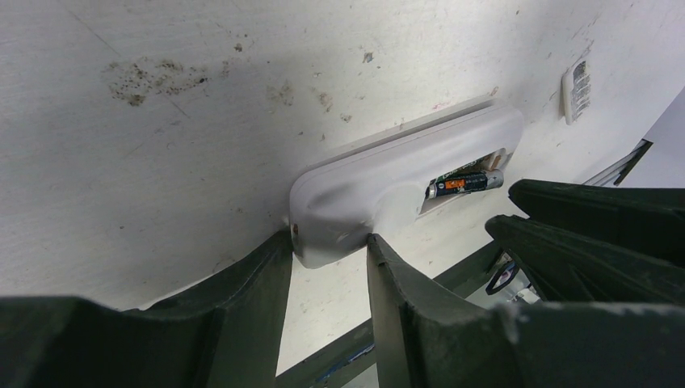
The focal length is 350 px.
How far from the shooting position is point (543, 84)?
208mm

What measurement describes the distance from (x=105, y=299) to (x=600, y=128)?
0.423 metres

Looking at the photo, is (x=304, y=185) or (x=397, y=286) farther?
(x=304, y=185)

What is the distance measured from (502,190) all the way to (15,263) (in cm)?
29.8

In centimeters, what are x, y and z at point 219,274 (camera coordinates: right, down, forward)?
(-3.3, 2.1, 9.5)

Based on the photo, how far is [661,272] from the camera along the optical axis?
12.2 cm

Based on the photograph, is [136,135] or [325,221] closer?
[136,135]

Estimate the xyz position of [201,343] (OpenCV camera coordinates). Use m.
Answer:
(-0.022, 0.023, 0.055)

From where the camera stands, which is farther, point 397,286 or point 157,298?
point 157,298

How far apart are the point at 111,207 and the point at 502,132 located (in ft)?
0.548

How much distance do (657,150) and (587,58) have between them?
51.3cm

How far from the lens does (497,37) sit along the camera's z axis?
0.498 ft

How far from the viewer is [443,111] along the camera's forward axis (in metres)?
0.163

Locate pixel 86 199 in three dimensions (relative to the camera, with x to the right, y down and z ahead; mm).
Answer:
(-66, 0, 90)

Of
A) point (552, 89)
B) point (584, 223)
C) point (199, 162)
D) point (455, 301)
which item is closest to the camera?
point (455, 301)

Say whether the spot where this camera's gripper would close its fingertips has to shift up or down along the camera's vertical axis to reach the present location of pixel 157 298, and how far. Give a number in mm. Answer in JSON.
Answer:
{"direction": "down", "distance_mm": 20}

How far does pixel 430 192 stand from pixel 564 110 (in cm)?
16.8

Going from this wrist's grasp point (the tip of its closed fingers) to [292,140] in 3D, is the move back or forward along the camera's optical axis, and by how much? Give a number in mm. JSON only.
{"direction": "back", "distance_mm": 30}

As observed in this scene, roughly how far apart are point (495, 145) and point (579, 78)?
0.109 metres

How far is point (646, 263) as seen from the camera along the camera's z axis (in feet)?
0.413

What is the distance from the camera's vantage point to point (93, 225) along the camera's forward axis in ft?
0.315

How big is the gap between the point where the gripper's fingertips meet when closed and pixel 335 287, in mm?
74

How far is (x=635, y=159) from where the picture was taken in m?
0.598

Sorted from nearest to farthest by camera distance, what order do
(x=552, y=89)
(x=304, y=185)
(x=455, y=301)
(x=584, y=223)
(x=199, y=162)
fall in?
(x=455, y=301) → (x=199, y=162) → (x=304, y=185) → (x=584, y=223) → (x=552, y=89)

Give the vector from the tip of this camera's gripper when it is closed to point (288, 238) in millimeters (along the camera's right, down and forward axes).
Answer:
(-15, -1, -11)

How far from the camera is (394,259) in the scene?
0.356ft

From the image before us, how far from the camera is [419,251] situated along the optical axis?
0.858 feet
